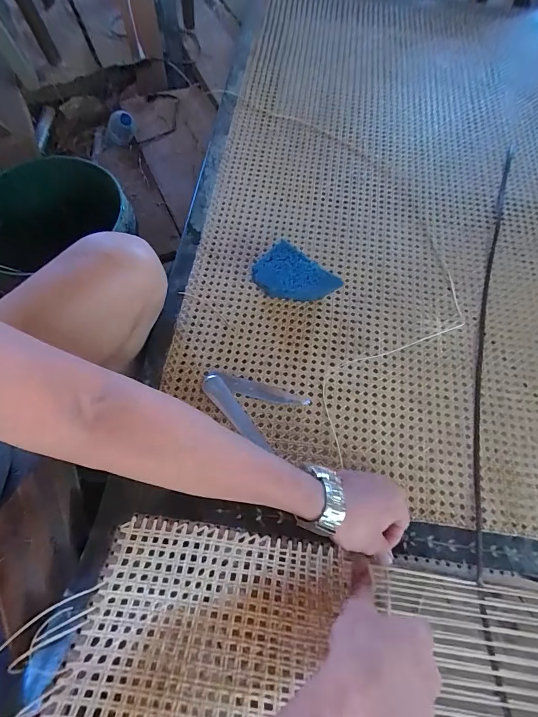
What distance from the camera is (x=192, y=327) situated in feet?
1.739

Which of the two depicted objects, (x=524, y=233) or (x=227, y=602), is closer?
(x=227, y=602)

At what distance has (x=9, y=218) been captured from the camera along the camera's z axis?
0.827 m

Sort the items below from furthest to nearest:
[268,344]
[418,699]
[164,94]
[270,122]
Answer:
[164,94]
[270,122]
[268,344]
[418,699]

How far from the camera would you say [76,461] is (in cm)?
29.3

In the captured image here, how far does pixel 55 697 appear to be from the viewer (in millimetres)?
317

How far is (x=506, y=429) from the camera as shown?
486mm

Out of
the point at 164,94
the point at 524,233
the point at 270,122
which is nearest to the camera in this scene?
the point at 524,233

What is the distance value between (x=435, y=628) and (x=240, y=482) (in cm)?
27.6

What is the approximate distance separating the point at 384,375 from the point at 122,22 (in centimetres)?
176.9

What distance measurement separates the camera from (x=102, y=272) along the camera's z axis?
40.6 centimetres

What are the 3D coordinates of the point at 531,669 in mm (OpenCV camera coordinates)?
(268, 318, 364)

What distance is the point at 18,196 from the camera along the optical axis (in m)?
0.809

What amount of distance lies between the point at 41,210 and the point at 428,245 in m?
0.835

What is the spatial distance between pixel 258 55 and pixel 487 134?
502 mm

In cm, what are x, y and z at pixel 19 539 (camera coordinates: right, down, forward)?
(-38.6, 28.0, 55.2)

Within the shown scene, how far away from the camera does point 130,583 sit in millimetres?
392

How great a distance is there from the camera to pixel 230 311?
21.41 inches

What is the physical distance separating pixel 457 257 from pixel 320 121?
382 mm

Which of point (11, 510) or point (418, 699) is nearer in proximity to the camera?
point (418, 699)

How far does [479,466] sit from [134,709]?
1.490ft

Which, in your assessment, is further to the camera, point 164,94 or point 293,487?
point 164,94

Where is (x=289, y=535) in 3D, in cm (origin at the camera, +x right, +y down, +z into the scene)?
(2.5, 21.4, 42.9)
